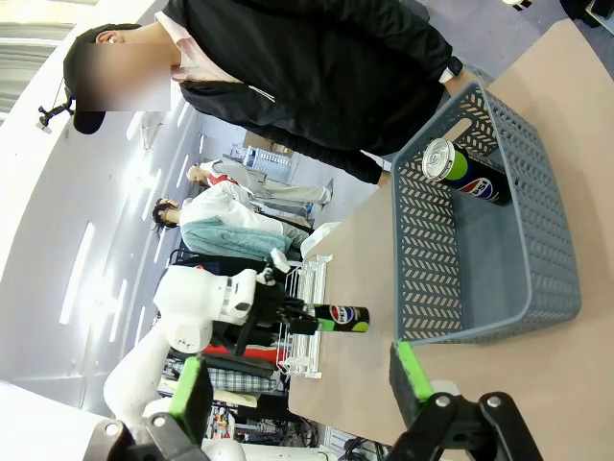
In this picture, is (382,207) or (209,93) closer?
(209,93)

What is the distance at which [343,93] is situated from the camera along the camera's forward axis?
2.224 ft

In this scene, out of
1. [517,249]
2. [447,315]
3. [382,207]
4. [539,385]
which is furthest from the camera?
[382,207]

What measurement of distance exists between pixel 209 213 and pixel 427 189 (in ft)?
4.724

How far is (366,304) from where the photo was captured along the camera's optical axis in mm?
813

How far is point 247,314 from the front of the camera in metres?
0.657

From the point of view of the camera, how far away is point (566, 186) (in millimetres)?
352

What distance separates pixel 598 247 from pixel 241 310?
59.8cm

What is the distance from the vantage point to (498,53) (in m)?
1.378

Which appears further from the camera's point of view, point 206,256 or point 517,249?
point 206,256

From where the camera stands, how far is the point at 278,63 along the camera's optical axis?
611mm

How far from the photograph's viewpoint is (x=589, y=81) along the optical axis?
1.039ft

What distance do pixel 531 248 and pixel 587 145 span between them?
18.9 centimetres

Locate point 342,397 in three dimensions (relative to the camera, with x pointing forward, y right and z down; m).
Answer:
(0.797, 0.085, 0.396)

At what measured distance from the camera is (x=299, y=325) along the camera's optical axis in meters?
0.685

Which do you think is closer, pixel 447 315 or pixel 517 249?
pixel 517 249

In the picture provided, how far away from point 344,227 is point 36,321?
2655mm

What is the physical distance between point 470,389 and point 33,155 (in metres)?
2.642

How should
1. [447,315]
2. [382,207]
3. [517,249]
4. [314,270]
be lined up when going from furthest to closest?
1. [314,270]
2. [382,207]
3. [447,315]
4. [517,249]

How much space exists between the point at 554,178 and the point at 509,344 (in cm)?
22.7

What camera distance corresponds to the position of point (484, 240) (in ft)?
1.604

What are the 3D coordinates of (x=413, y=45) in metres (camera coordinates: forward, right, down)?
(0.609, 0.214, -0.388)

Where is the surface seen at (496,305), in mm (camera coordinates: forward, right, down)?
(432, 265, 96)
